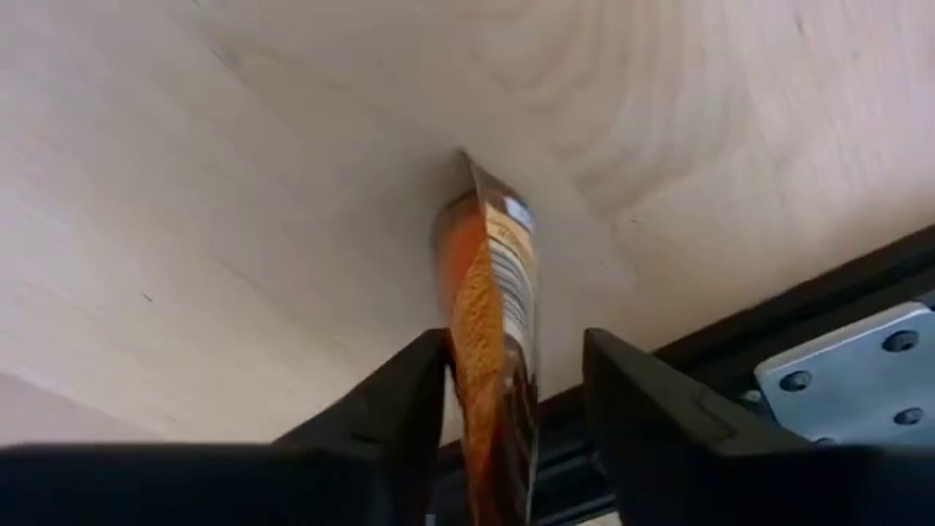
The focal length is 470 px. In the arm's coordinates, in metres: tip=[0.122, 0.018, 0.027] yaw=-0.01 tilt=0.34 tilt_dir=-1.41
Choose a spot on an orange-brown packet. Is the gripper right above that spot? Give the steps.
Orange-brown packet: at (490, 278)
Spot straight below the gripper: (498, 249)
Error right in the picture ≈ -0.006 m
Error up in the picture ≈ 0.021 m (measured parallel to the ground, though from here the point appears below the landing spot)
Picture right, in the arm's axes = (cos(yaw), sin(yaw)) = (cos(-0.01), sin(-0.01)) = (1.000, -0.010)
Picture up, in the arm's axes = (-sin(yaw), cos(yaw)) = (0.010, 1.000)
Move = error right × picture right + error up × picture up = -0.006 × (1.000, -0.010) + 0.021 × (0.010, 1.000) = (-0.006, 0.021) m
New position = tip + move = (0.122, 0.018) + (-0.006, 0.021) = (0.116, 0.039) m
Distance to move = √((-0.006)² + 0.021²) = 0.022 m
Lined up (within 0.02 m)? 0.022 ≥ 0.02, so no
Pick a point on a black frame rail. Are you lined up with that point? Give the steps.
Black frame rail: at (786, 316)
Spot straight below the gripper: (498, 249)
Error right in the picture ≈ 0.095 m
Error up in the picture ≈ -0.026 m
Picture right, in the arm's axes = (cos(yaw), sin(yaw)) = (cos(-0.01), sin(-0.01)) = (1.000, -0.010)
Picture up, in the arm's axes = (-sin(yaw), cos(yaw)) = (0.010, 1.000)
Move = error right × picture right + error up × picture up = 0.095 × (1.000, -0.010) + (-0.026) × (0.010, 1.000) = (0.095, -0.027) m
New position = tip + move = (0.122, 0.018) + (0.095, -0.027) = (0.217, -0.009) m
Distance to move = √(0.095² + (-0.027)²) = 0.099 m
Lined up (within 0.02 m)? 0.099 ≥ 0.02, so no
